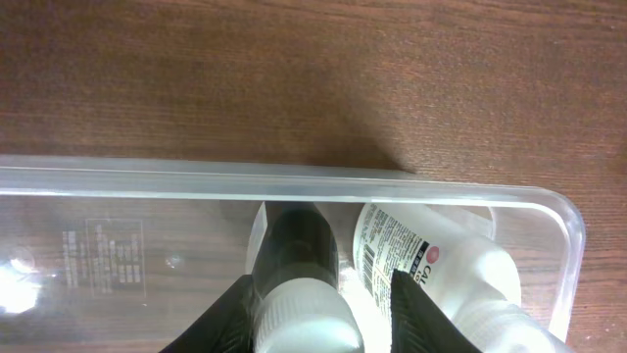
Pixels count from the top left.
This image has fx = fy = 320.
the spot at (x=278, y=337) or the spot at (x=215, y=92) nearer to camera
The spot at (x=278, y=337).

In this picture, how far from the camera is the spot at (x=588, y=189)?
The camera is 0.222 m from the spot at (x=588, y=189).

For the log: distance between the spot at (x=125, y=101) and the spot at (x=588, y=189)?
Close to 0.305 m.

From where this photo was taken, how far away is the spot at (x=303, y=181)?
Around 0.094 m.

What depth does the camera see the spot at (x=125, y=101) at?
Depth: 0.172 m.

